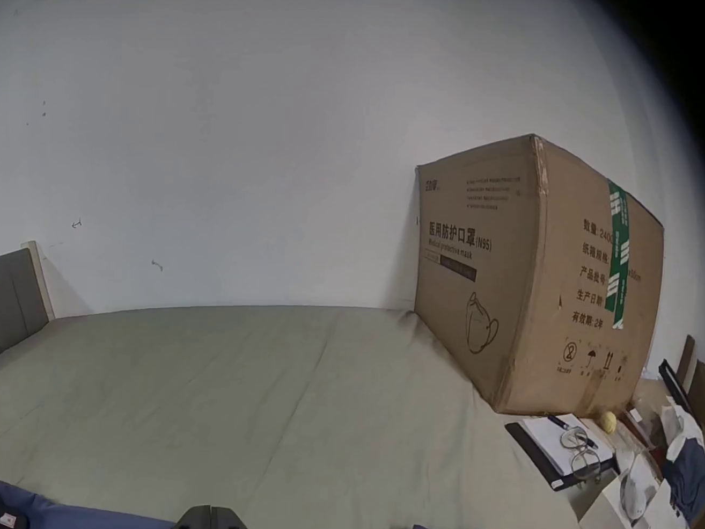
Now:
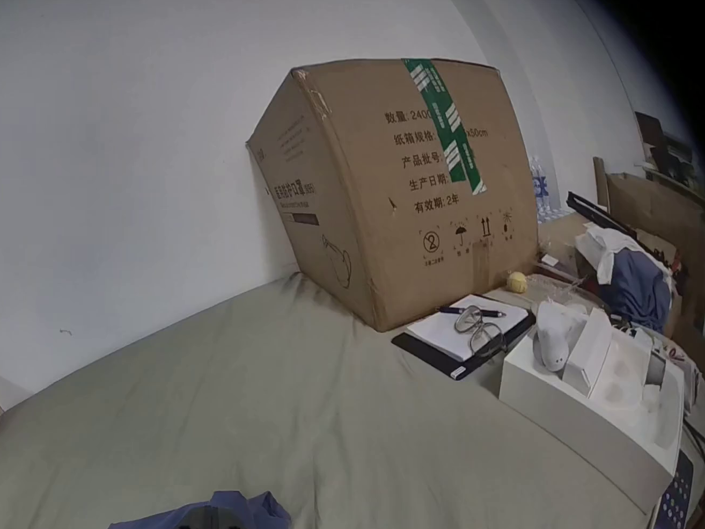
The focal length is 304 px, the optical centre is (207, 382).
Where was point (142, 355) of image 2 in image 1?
[234, 324]
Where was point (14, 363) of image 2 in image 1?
[87, 275]
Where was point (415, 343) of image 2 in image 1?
[525, 438]
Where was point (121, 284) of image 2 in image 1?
[237, 243]
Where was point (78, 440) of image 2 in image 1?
[145, 383]
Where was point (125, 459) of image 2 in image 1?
[208, 432]
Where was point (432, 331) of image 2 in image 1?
[542, 433]
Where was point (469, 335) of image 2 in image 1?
[571, 453]
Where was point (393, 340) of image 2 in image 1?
[506, 426]
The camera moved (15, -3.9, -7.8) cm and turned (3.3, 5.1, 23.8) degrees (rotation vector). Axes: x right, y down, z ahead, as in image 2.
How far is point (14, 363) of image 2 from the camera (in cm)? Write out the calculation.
In image 1: (87, 275)
Lens distortion: too large to triangulate
Depth by eye ≈ 121.8 cm
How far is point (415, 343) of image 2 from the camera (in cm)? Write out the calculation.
In image 1: (525, 438)
Lens distortion: too large to triangulate
Depth by eye ≈ 44.4 cm
